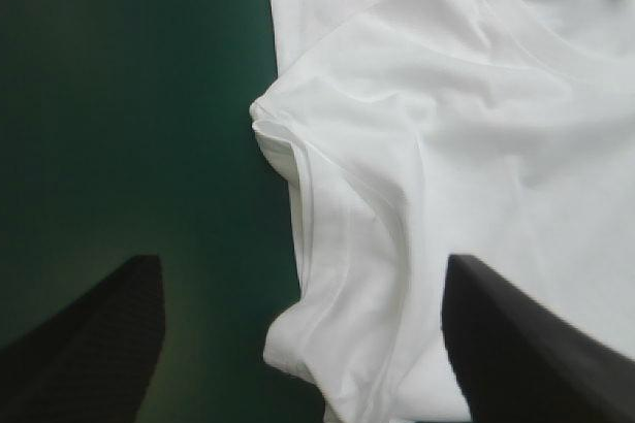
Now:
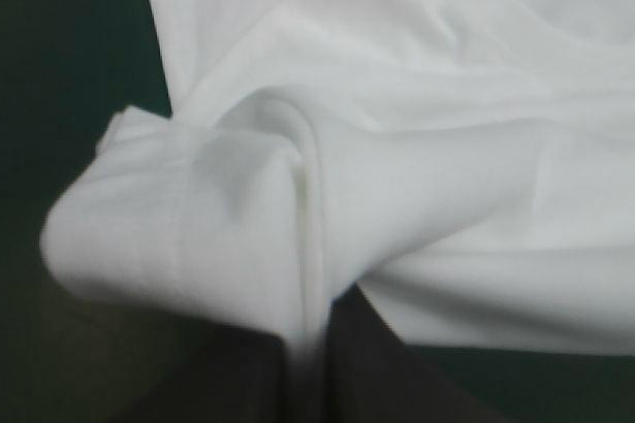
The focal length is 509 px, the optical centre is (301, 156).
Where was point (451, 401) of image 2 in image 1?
on the gripper
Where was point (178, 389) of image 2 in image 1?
on the gripper
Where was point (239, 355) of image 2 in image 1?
on the gripper
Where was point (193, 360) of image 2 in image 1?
on the gripper
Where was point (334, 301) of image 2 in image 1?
on the gripper
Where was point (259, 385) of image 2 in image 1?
on the gripper
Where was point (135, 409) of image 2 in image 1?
on the gripper
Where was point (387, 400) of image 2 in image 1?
on the gripper
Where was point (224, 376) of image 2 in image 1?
on the gripper
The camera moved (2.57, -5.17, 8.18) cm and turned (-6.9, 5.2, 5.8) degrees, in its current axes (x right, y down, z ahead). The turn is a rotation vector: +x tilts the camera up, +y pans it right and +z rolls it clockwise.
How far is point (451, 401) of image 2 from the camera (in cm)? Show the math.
In image 1: it moves with the camera, so can't triangulate
Depth: about 6.4 cm
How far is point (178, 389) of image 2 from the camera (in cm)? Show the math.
In image 1: it moves with the camera, so can't triangulate
Depth: about 6.7 cm
